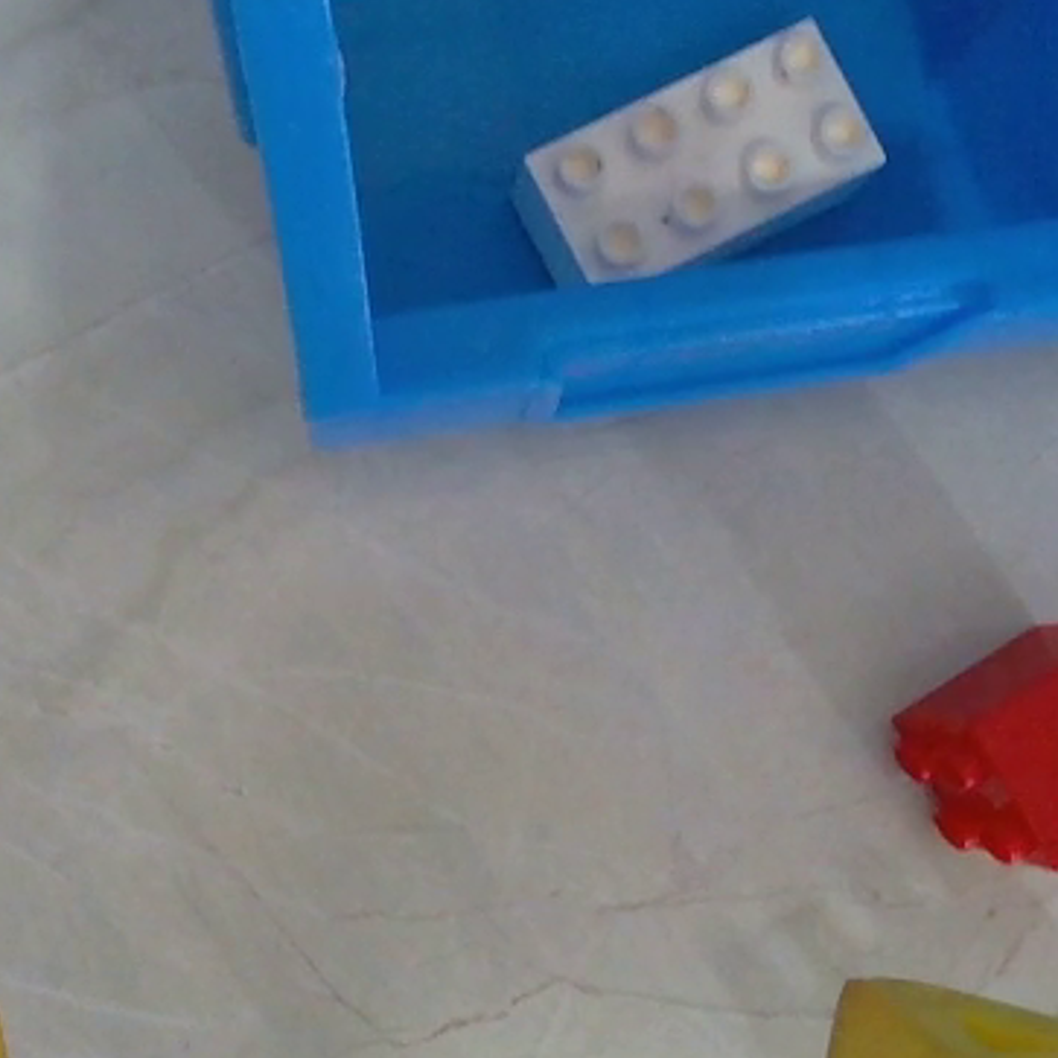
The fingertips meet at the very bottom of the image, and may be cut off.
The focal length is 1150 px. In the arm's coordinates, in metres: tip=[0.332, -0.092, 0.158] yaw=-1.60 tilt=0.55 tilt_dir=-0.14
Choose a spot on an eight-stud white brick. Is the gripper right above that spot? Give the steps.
Eight-stud white brick: pixel (700, 153)
Where the gripper would land: (367, 851)
Offset right in the image ≈ 0.063 m
Offset up in the image ≈ 0.133 m
Image right, in the arm's axes = (cos(yaw), sin(yaw)) = (cos(-1.60), sin(-1.60)) = (-0.029, -1.000)
Image up, in the arm's axes = (-sin(yaw), cos(yaw)) = (1.000, -0.029)
Move = offset right × image right + offset up × image up = 0.063 × (-0.029, -1.000) + 0.133 × (1.000, -0.029) = (0.131, -0.067) m
Goal = tip + move = (0.332, -0.092) + (0.131, -0.067) = (0.463, -0.159) m
Length of the move = √(0.131² + (-0.067)²) = 0.147 m
Lined up (within 0.02 m)? 0.147 ≥ 0.02, so no
